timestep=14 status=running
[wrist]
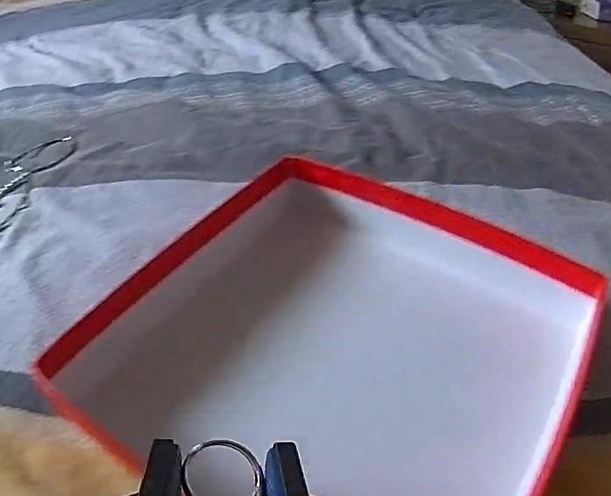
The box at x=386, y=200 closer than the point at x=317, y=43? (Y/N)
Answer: Y
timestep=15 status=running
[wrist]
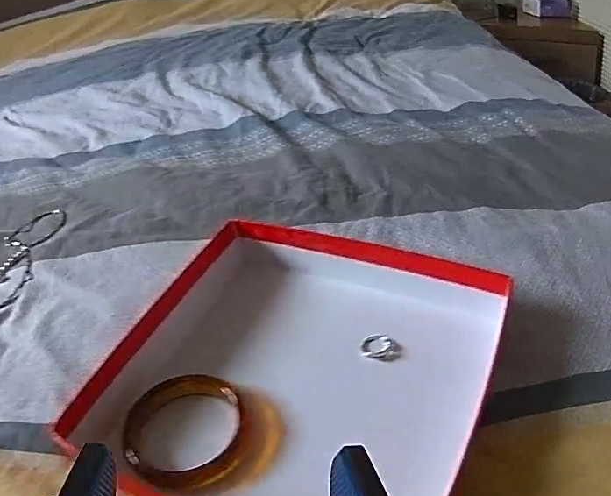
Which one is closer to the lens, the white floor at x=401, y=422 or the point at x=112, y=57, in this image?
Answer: the white floor at x=401, y=422
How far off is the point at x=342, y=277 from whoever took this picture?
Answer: around 38 centimeters
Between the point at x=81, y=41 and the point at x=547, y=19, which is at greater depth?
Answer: the point at x=547, y=19
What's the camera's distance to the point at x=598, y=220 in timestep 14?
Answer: around 35 centimeters
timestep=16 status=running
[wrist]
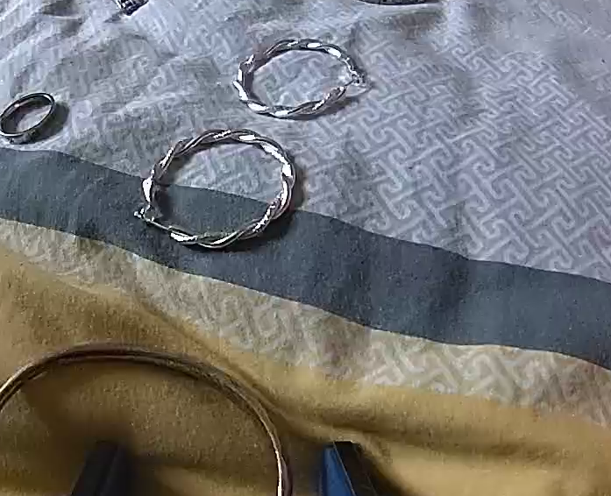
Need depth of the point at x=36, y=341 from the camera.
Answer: around 11 centimeters
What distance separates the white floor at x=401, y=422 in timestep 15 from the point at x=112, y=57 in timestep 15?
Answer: around 109 centimeters
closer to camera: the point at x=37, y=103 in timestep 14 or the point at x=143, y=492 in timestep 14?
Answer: the point at x=143, y=492 in timestep 14
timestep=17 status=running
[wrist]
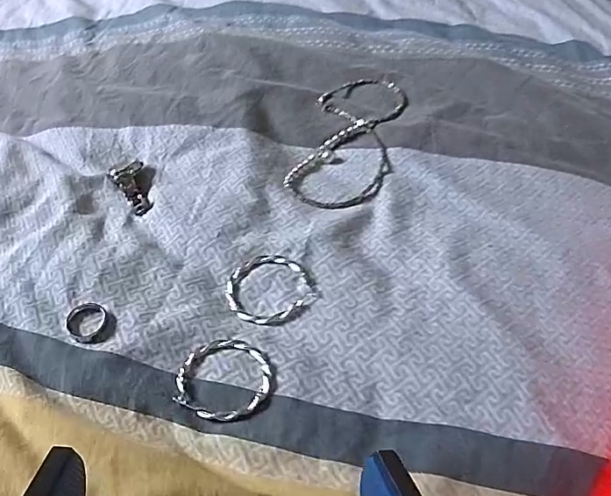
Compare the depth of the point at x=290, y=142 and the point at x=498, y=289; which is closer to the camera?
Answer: the point at x=498, y=289
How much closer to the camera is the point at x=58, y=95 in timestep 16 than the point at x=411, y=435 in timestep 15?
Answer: 12 centimeters
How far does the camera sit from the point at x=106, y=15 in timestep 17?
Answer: around 57 centimeters
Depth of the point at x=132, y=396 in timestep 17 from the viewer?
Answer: around 21 centimeters
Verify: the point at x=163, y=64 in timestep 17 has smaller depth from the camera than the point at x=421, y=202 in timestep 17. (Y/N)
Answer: N
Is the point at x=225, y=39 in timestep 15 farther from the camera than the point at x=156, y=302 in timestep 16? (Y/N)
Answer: Y
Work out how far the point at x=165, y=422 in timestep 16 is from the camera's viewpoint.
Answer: around 10 centimeters
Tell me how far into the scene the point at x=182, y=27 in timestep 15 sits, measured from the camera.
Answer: around 127 centimeters
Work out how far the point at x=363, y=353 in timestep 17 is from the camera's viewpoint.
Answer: around 23 centimeters
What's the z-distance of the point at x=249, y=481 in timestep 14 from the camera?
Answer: around 12 centimeters
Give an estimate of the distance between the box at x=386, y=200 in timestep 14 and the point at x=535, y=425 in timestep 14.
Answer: around 15 centimeters
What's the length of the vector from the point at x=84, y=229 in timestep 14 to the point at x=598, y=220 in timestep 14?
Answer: around 36 centimeters
